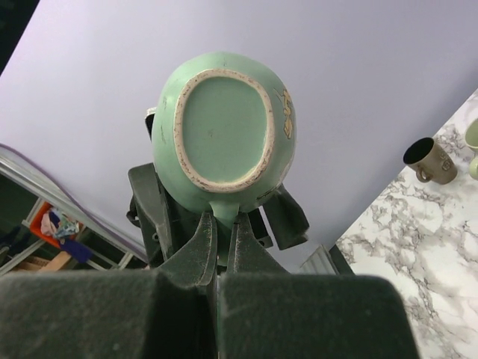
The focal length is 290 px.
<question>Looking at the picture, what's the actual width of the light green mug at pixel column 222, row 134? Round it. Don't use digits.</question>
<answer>six centimetres</answer>
